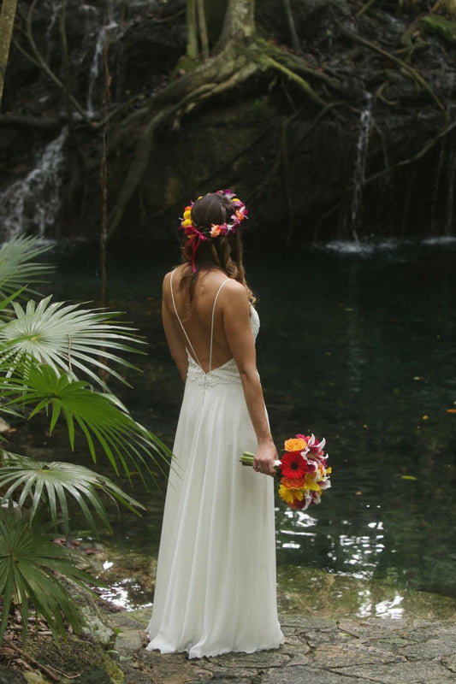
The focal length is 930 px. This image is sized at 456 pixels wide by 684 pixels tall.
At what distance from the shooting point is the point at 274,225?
16328 mm

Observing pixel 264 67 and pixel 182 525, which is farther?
pixel 264 67

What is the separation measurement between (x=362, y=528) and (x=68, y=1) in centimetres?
1424

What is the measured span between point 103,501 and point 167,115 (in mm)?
9498

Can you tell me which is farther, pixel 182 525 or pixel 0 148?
pixel 0 148

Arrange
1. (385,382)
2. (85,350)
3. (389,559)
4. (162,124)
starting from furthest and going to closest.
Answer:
1. (162,124)
2. (385,382)
3. (389,559)
4. (85,350)

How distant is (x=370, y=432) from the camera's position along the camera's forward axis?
298 inches

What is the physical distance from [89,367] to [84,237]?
24.1 feet

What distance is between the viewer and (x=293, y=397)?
8.37 metres

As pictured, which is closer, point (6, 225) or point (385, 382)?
point (385, 382)

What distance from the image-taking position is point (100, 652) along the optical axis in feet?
10.5

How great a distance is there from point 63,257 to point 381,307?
17.3ft

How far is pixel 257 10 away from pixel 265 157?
2745 mm

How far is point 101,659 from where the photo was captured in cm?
318

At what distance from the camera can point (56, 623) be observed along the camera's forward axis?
10.8 ft

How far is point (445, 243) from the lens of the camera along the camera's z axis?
17172mm

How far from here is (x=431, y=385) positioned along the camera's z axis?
874cm

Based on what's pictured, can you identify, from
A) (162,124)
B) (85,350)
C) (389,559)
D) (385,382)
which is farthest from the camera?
(162,124)

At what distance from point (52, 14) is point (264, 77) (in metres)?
4.81

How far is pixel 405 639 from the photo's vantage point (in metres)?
3.96

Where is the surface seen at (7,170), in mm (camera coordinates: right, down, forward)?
(-3836, -2981, 16250)

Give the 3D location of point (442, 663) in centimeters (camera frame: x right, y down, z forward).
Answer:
(82, 123, 358)

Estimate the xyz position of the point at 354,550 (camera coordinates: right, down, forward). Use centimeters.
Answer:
(76, 125, 559)
